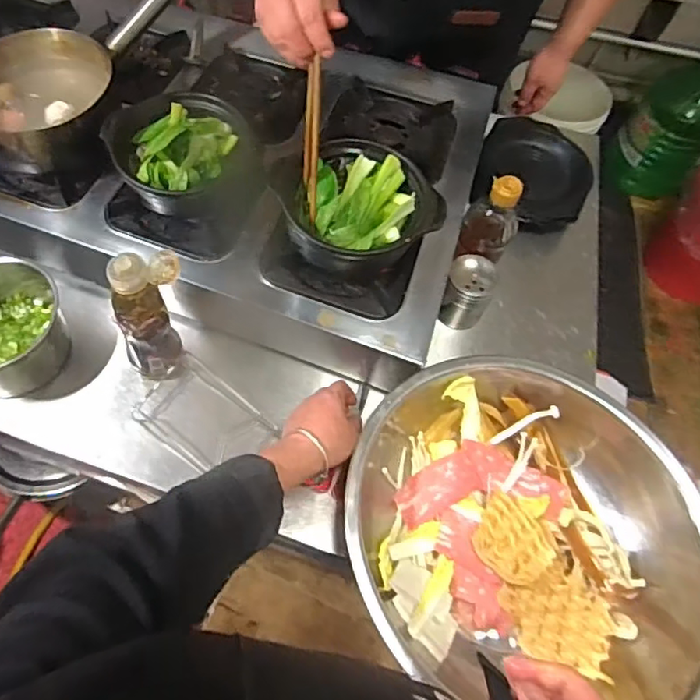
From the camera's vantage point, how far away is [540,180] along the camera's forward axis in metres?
0.892

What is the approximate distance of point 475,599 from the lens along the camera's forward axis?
2.168 ft

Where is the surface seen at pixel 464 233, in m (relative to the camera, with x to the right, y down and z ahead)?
(0.148, -0.160, 0.781)

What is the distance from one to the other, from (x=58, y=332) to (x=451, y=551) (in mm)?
534

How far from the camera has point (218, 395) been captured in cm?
73.5

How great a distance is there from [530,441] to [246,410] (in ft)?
1.117

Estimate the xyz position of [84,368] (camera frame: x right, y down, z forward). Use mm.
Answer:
(-390, 26, 802)

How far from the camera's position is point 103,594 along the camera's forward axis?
1.249 feet

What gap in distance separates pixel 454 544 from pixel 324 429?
0.195m

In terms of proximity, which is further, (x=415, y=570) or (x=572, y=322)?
(x=572, y=322)

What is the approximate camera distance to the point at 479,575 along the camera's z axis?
26.55 inches

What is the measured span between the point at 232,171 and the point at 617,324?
152.8 centimetres

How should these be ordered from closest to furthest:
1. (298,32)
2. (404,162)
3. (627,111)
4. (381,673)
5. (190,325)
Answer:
(381,673) → (298,32) → (404,162) → (190,325) → (627,111)

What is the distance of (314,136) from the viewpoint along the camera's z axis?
61.9 cm

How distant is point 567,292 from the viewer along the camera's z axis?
87.9 cm

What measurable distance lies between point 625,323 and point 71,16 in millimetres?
1702

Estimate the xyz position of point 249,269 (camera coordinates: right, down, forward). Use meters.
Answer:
(-0.129, -0.103, 0.701)

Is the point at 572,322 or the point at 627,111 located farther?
the point at 627,111

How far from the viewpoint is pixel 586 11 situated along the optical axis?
978 millimetres

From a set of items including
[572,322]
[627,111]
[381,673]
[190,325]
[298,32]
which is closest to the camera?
[381,673]

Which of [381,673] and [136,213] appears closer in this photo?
[381,673]

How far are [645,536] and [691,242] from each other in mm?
1220

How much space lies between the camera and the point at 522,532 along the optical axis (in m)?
0.675
